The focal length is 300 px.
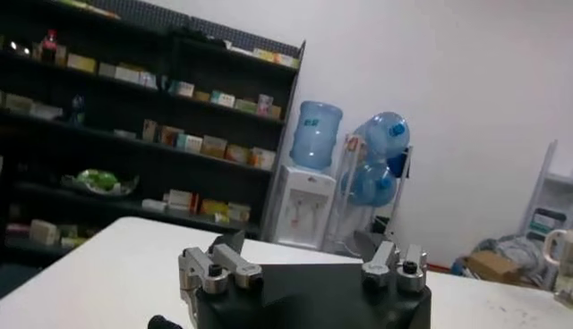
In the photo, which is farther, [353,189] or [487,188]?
[487,188]

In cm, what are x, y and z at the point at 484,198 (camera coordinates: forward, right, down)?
(233.1, 156.4, 24.6)

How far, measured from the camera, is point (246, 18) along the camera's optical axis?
6.331ft

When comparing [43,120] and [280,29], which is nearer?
[43,120]

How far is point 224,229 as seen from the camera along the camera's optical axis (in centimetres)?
176.1

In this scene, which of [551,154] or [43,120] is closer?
[43,120]

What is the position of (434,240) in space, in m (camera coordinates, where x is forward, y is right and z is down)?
(2.304, 1.146, 0.573)

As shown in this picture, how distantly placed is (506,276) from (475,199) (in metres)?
0.584

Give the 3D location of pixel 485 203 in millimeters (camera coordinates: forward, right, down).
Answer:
(2338, 1576, 289)

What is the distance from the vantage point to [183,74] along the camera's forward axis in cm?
190.7

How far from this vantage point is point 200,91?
1940 mm

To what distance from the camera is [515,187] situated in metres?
2.363

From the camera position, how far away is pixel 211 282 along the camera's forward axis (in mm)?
150

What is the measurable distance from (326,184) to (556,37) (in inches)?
87.41

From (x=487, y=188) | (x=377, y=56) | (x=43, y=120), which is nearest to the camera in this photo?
(x=43, y=120)

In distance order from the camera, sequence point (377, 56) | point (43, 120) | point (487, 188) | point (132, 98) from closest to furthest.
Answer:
point (43, 120) < point (132, 98) < point (377, 56) < point (487, 188)

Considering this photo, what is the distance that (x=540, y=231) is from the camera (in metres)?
2.371

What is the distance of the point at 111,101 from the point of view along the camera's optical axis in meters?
1.857

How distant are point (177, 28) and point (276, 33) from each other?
2.144ft

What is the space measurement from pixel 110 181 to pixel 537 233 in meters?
3.142

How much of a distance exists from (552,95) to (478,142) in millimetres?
733

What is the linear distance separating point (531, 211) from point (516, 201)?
146 mm

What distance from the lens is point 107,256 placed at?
0.479 m
